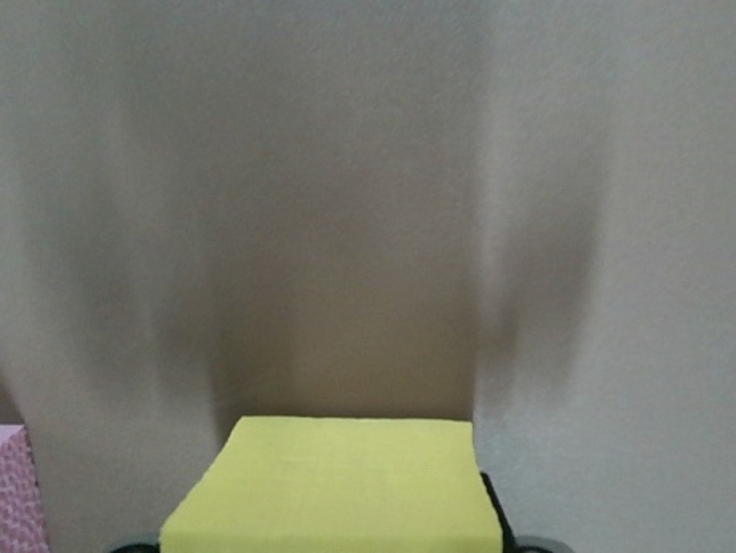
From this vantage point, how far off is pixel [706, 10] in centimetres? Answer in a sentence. It's 13.7 cm away.
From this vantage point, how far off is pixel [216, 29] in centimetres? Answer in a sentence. It's 14.5 cm away.
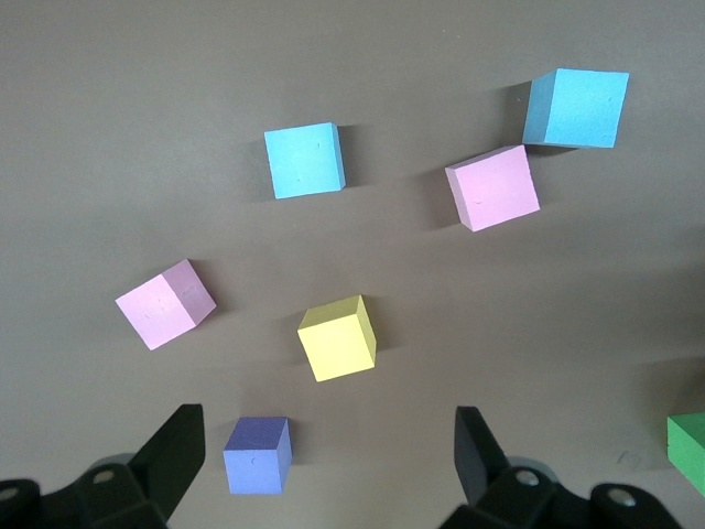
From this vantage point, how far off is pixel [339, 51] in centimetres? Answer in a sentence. It's 40.8 cm away.
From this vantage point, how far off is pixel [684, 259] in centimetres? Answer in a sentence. It's 44.4 cm away.
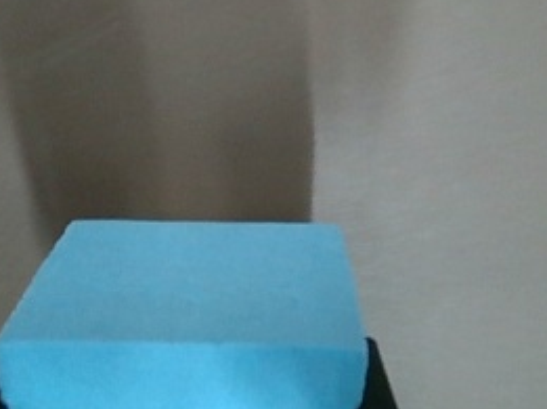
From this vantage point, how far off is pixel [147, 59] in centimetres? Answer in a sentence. It's 18.9 cm away.
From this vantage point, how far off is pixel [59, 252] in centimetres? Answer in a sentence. It's 16.2 cm away.
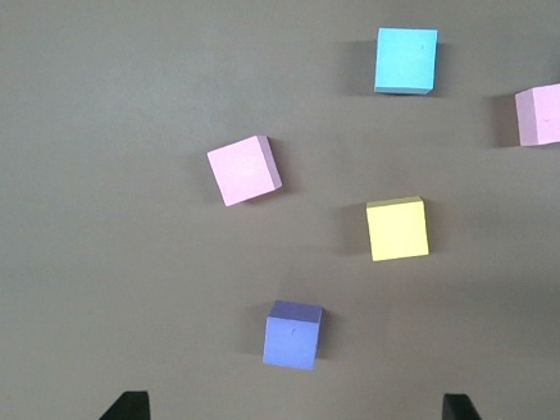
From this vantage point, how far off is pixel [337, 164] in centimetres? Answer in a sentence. It's 59.9 cm away.
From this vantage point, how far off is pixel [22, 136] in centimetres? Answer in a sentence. It's 65.7 cm away.
